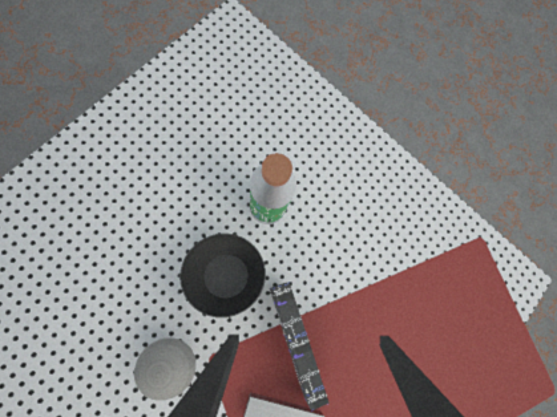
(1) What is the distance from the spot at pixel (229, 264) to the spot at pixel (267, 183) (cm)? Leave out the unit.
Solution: 16
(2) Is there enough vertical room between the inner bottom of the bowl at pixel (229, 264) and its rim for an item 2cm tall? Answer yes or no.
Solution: Yes
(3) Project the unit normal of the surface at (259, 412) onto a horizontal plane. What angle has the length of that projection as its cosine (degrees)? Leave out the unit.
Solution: 90
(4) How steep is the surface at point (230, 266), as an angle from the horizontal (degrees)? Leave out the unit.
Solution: 0
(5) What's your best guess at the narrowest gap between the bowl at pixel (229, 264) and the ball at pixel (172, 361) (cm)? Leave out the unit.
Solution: 4
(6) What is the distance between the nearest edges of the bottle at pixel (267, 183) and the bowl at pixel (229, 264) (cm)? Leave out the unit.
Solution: 4
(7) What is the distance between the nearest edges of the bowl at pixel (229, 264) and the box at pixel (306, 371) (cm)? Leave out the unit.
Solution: 1
